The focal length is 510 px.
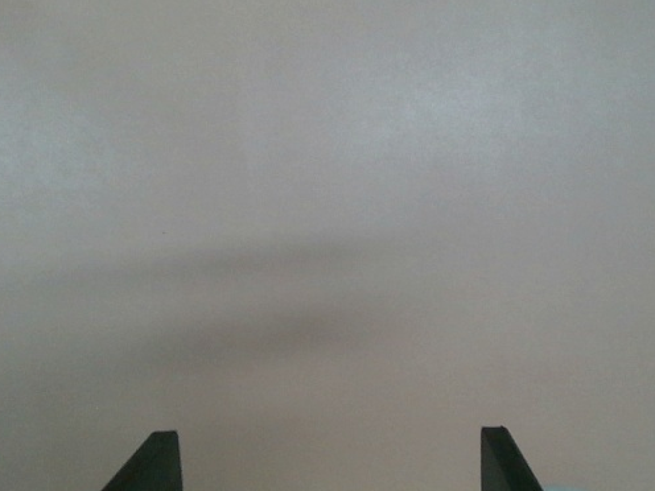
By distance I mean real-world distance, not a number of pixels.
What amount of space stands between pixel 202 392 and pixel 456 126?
45.9 cm

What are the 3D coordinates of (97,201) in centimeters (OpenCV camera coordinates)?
(-27.8, -5.3, 64.0)

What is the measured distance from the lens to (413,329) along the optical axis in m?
0.631

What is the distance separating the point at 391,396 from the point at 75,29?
0.579m

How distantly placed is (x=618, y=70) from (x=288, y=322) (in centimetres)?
49.1

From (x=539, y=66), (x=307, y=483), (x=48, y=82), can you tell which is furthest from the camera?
(x=307, y=483)

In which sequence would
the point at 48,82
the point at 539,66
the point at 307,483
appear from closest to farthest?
the point at 539,66 → the point at 48,82 → the point at 307,483

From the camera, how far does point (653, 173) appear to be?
575 millimetres

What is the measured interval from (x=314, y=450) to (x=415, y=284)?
0.258m

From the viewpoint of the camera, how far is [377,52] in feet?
1.914

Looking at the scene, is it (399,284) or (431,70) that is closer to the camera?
(431,70)

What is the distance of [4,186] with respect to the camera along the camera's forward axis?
64.7 cm

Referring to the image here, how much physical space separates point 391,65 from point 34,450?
0.677 m

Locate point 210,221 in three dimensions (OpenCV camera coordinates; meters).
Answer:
(-0.140, -0.029, 0.632)

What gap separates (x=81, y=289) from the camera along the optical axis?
25.97 inches

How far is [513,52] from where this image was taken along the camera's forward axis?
569 mm

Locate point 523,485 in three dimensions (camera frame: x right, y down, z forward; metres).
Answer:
(0.045, 0.055, 0.112)

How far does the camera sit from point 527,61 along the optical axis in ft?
1.868

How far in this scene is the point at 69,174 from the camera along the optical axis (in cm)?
63.8

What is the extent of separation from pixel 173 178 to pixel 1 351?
323 mm

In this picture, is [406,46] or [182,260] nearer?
[406,46]

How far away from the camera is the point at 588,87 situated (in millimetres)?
567

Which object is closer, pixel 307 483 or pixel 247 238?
pixel 247 238
